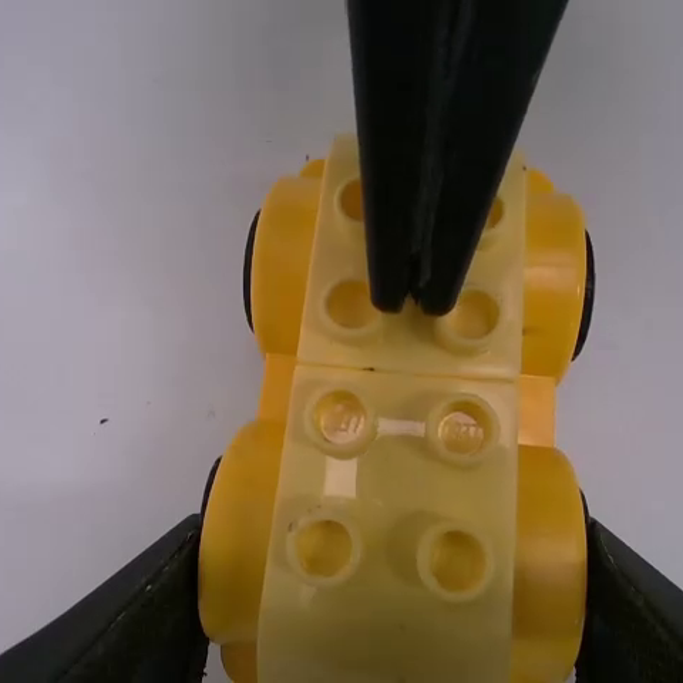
I need the distance between the fingertips and the yellow taxi at [396, 485].

Around 3.0 centimetres

